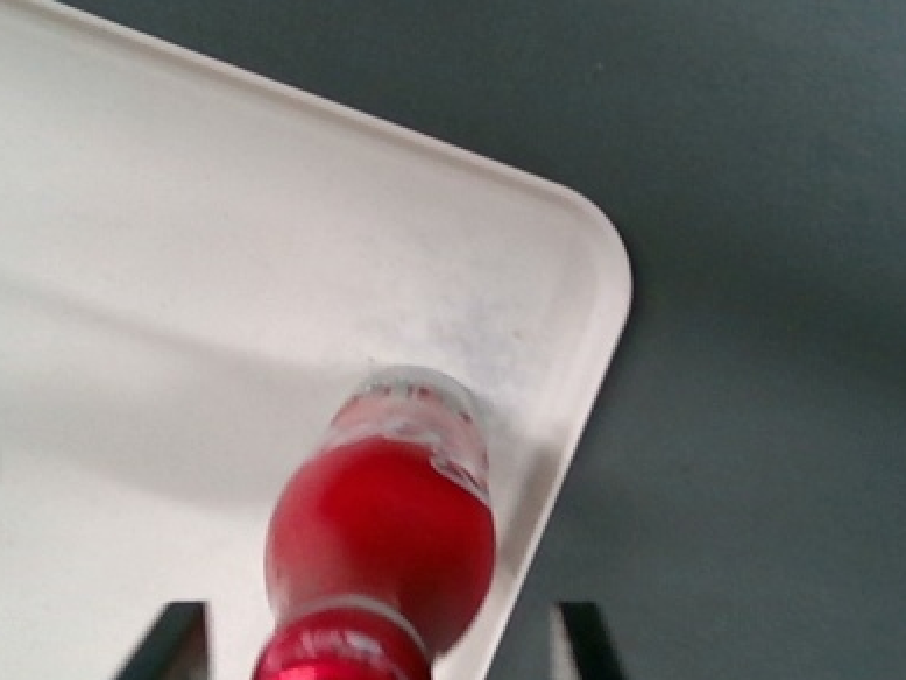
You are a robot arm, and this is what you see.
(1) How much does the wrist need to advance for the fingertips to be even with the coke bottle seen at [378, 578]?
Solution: Approx. 1.3 centimeters.
